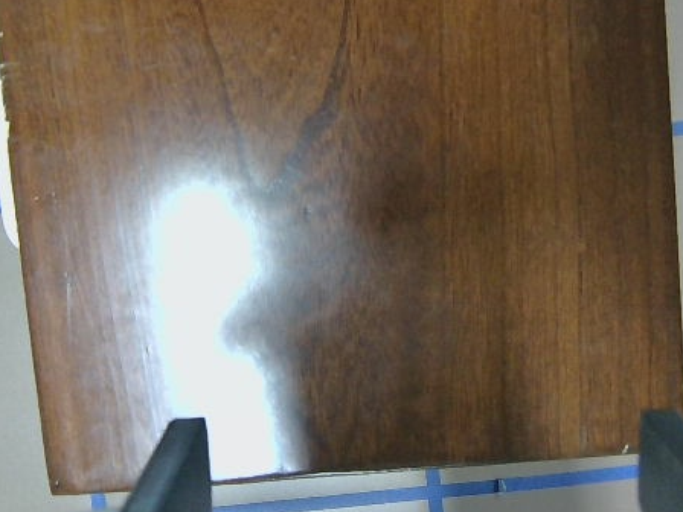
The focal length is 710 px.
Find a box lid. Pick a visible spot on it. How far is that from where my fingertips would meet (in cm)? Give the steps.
Where the fingertips would meet: at (418, 429), depth ≈ 16.0 cm
Box lid: at (328, 142), depth ≈ 27.8 cm
Forward = object depth - fingertip depth = 27.8 - 16.0 = 11.8 cm
Right of the fingertips ≈ -2.6 cm
Down from the fingertips ≈ -7.1 cm
Total distance = √(forward² + right² + down²) = √(11.8² + (-2.6)² + (-7.1)²) = 14.0 cm
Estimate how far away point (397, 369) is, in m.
0.284
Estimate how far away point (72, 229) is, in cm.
28.2
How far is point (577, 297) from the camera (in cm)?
28.1
